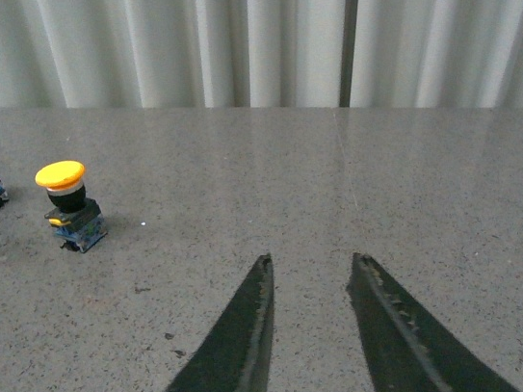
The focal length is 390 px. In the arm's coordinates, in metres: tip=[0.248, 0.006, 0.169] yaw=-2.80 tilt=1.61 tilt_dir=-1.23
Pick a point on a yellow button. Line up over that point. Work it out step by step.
Yellow button: at (68, 204)
Going straight down, the gripper lands: below the picture
Offset right in the picture: about -0.182 m
Offset up in the picture: about 0.199 m
Picture right, in the arm's axes = (cos(yaw), sin(yaw)) = (cos(-2.80), sin(-2.80)) = (-0.942, -0.335)
Picture up, in the arm's axes = (-sin(yaw), cos(yaw)) = (0.335, -0.942)
Move = offset right * picture right + offset up * picture up = -0.182 * (-0.942, -0.335) + 0.199 * (0.335, -0.942) = (0.238, -0.126) m
New position = tip + move = (0.248, 0.006) + (0.238, -0.126) = (0.486, -0.120) m
Distance to move = sqrt(0.238^2 + (-0.126)^2) = 0.269 m
Lined up before the move (within 0.02 m)? 0.269 >= 0.02, so no
